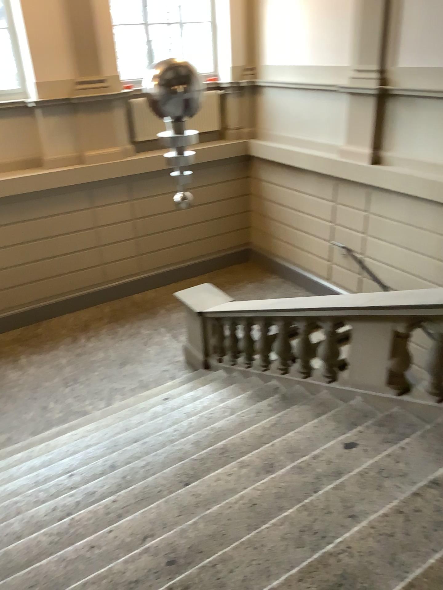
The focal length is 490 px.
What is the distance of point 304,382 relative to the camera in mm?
4234

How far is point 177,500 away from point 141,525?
0.27 meters

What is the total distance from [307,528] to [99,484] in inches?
65.1

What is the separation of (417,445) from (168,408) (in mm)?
2498

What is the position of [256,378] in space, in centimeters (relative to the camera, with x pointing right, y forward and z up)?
(35, 486, -89)

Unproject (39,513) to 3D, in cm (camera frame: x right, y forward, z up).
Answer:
(-117, 317, -146)

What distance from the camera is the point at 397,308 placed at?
3100 mm

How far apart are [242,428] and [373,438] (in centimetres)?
106

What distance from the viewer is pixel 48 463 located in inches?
158

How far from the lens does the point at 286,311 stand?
3.90 m

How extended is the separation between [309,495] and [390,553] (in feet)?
1.89

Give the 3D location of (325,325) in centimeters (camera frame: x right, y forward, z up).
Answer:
(84, 392, -29)

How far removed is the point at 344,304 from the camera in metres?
3.45

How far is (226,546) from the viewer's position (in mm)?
2322

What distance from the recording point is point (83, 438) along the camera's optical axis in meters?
4.44

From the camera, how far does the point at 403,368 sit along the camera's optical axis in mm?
3270

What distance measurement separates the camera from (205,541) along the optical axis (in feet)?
8.00
